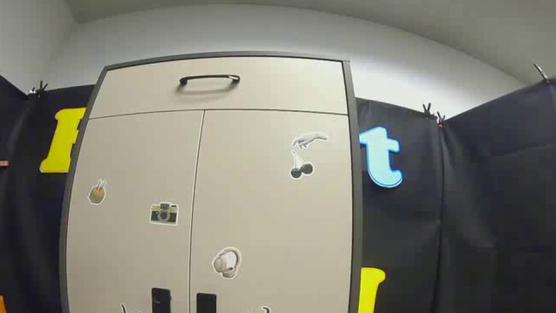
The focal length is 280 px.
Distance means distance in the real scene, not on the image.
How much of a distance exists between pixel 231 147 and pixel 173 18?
1514mm

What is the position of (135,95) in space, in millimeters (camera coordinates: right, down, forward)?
(-302, -165, 534)

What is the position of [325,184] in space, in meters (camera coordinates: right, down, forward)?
(0.077, 0.050, 0.438)

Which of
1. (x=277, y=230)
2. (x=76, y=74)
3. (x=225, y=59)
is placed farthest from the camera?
(x=76, y=74)

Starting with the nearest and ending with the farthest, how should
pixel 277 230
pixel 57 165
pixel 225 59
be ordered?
pixel 277 230 → pixel 225 59 → pixel 57 165

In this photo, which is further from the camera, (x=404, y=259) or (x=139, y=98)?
(x=404, y=259)

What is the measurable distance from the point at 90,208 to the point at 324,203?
0.43 meters

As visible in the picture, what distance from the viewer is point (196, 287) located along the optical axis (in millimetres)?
371

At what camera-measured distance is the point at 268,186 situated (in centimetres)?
43.7

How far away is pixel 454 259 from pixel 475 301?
0.649 feet

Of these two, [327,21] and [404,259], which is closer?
[404,259]

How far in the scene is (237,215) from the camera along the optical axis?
0.42 meters

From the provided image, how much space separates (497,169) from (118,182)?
107.9cm

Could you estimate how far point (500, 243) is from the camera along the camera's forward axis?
2.048ft

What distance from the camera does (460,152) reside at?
924 mm

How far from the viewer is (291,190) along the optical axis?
43.5 centimetres

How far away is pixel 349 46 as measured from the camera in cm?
152.6

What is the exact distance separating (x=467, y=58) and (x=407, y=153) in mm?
1425

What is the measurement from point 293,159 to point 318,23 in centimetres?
152.5

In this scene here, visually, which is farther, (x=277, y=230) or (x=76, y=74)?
(x=76, y=74)

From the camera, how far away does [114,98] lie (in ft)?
1.76

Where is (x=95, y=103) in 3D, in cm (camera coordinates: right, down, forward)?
(-41.0, -16.0, 52.7)

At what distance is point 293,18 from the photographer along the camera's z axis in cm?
158.6
